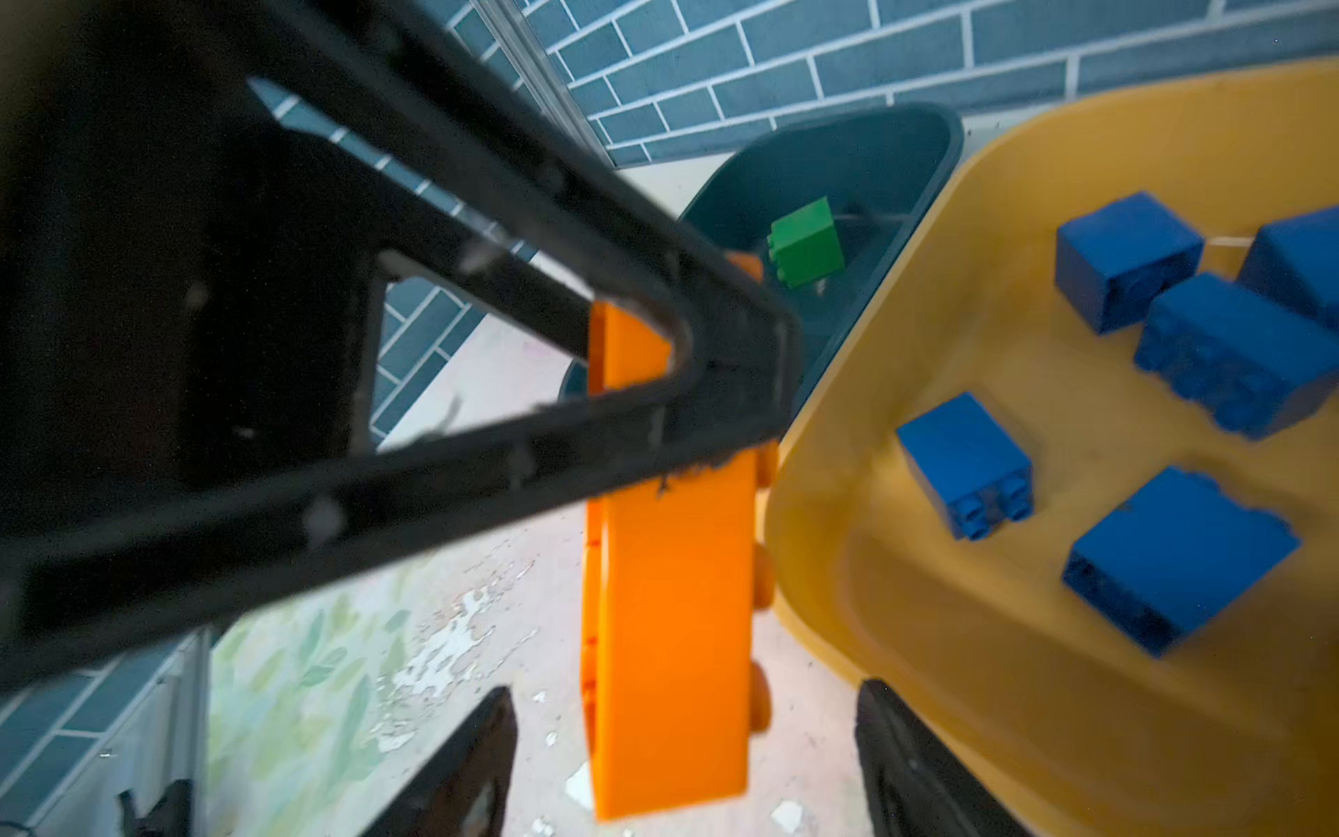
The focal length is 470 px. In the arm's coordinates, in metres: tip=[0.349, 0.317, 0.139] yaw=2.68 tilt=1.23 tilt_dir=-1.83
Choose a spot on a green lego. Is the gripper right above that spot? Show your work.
Green lego: pixel (806, 257)
Spot straight below the gripper: (838, 780)
Gap right in the image ~ 0.047 m, ignoring height (the point only appears left of the landing spot because of the viewpoint)
Gap up in the image ~ 0.259 m
Image right, in the arm's axes = (cos(yaw), sin(yaw)) = (cos(2.68), sin(2.68)) = (-0.895, 0.445)
Image up, in the arm's axes = (-sin(yaw), cos(yaw)) = (-0.445, -0.895)
Move = gap right * image right + gap up * image up = 0.047 * (-0.895, 0.445) + 0.259 * (-0.445, -0.895) = (-0.157, -0.211) m
New position = tip + move = (0.349, 0.317) + (-0.157, -0.211) = (0.192, 0.106) m
Distance to move = sqrt((-0.157)**2 + (-0.211)**2) = 0.263 m
Lined up (within 0.02 m)? 0.263 >= 0.02, so no
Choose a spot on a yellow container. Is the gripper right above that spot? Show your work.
Yellow container: pixel (1109, 739)
Spot straight below the gripper: (838, 780)
Gap right in the image ~ 0.086 m
Gap up in the image ~ 0.004 m
Image right, in the arm's axes = (cos(yaw), sin(yaw)) = (cos(2.68), sin(2.68)) = (-0.895, 0.445)
Image up, in the arm's axes = (-sin(yaw), cos(yaw)) = (-0.445, -0.895)
Move = gap right * image right + gap up * image up = 0.086 * (-0.895, 0.445) + 0.004 * (-0.445, -0.895) = (-0.079, 0.035) m
New position = tip + move = (0.349, 0.317) + (-0.079, 0.035) = (0.270, 0.352) m
Distance to move = sqrt((-0.079)**2 + 0.035**2) = 0.086 m
Lined up (within 0.02 m)? 0.086 >= 0.02, so no
